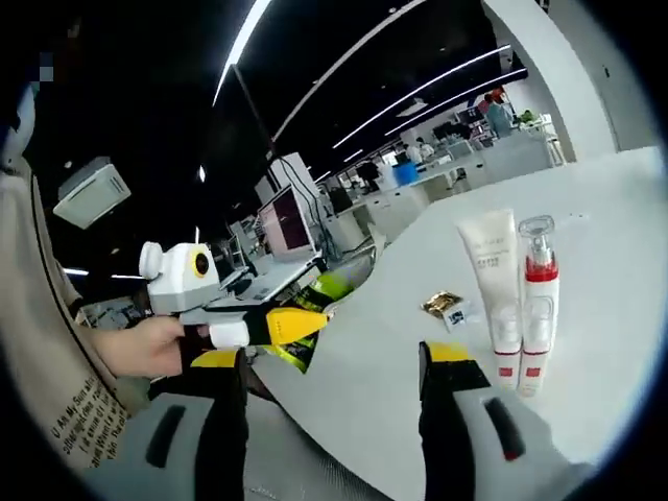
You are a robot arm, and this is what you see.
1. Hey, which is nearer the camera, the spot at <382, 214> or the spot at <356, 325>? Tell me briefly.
The spot at <356, 325> is closer to the camera.
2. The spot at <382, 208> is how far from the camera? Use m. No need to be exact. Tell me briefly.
The depth is 2.97 m.
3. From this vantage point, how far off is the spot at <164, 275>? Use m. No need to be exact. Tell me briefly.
It's roughly 0.16 m from the lens.
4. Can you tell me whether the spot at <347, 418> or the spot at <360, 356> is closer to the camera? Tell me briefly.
Closer: the spot at <347, 418>
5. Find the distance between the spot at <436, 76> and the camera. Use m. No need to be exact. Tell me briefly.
The camera is 2.96 m from the spot at <436, 76>.
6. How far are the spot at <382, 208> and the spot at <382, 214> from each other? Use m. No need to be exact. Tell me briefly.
Roughly 0.09 m.
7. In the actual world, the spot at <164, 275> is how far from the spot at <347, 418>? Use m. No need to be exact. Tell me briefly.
Approximately 0.29 m.
